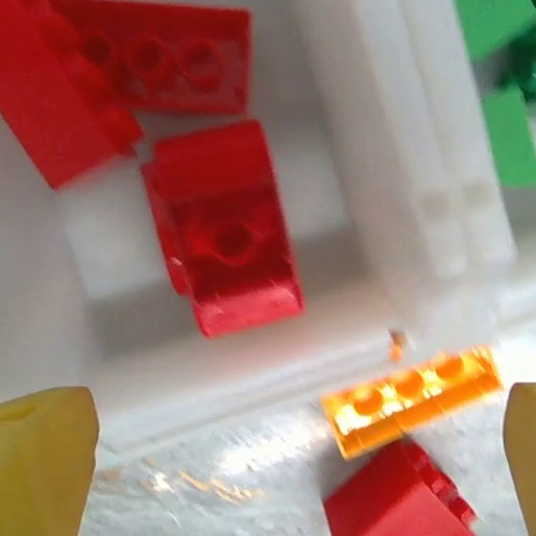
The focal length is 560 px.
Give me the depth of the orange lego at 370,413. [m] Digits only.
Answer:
0.198
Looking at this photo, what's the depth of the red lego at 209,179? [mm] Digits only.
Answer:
153
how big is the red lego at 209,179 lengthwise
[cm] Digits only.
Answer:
5.8
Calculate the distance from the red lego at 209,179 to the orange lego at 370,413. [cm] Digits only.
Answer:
10.6
